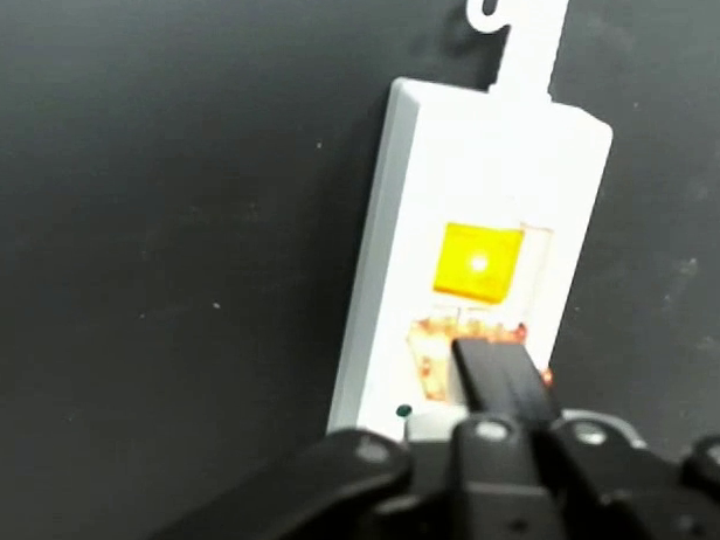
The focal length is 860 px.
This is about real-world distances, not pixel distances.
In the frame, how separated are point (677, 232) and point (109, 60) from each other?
178mm

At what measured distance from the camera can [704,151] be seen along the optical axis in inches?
10.43

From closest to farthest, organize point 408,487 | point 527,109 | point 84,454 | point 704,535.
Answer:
1. point 704,535
2. point 408,487
3. point 527,109
4. point 84,454

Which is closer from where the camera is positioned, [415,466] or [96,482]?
[415,466]

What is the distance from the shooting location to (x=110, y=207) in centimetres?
24.2

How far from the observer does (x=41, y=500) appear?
27.0cm

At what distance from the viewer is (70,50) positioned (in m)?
0.226

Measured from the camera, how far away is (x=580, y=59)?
249 mm

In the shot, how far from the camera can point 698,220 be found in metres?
0.273

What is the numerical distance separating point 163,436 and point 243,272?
0.061 meters

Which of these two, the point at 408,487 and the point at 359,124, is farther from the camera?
the point at 359,124

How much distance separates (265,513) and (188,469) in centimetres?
18.0

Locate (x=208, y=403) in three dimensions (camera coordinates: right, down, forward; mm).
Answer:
(-48, 42, 268)

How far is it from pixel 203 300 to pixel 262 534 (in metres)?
0.161

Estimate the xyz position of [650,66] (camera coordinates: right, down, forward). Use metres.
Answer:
(0.084, -0.059, 0.253)

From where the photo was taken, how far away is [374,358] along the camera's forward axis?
0.787ft

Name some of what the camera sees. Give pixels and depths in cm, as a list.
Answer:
- yellow lit switch (479,262): 22.8 cm

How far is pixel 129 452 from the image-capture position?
269 mm
